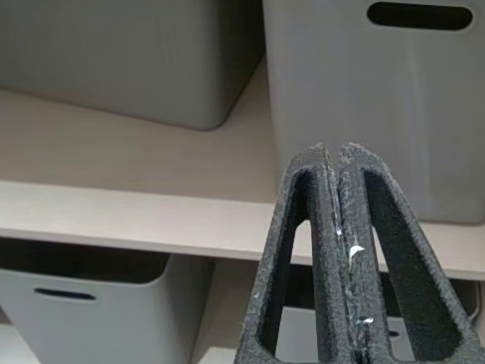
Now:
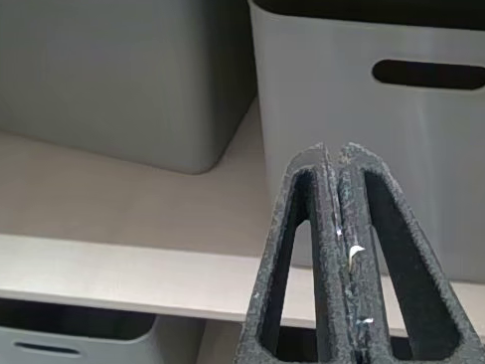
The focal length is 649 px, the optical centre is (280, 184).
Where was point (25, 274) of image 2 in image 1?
[47, 217]
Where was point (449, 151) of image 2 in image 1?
[437, 90]
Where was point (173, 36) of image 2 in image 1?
out of view
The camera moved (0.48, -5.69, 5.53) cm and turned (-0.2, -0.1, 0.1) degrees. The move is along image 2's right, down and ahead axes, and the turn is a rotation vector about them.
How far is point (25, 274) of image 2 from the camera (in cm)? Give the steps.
Match in image 1: (47, 217)
Lens distortion: small
With the camera's turn undone = (47, 217) rotated by (0.2, 0.1, -0.1) degrees = (48, 215)
Shift in y = 215 − 274 = -59 px
Pixels from centre = 215 − 184 = 31 px
Depth = (focal length × move down − pixels from centre × move ahead) / shift = (649 × (-5.69) − 31 × 5.53) / (-59) = (-3692.81 − 171.43) / (-59) = -3864.24 / (-59) = 65.5 cm
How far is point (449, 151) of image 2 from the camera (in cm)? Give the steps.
Match in image 1: (437, 90)
Lens distortion: small
With the camera's turn undone = (437, 90) rotated by (0.2, 0.1, -0.1) degrees = (438, 87)
Shift in y = 87 − 151 = -64 px
Pixels from centre = 87 − 184 = -97 px
Depth = (focal length × move down − pixels from centre × move ahead) / shift = (649 × (-5.69) − (-97) × 5.53) / (-64) = (-3692.81 − (-536.41)) / (-64) = -3156.4 / (-64) = 49.3 cm
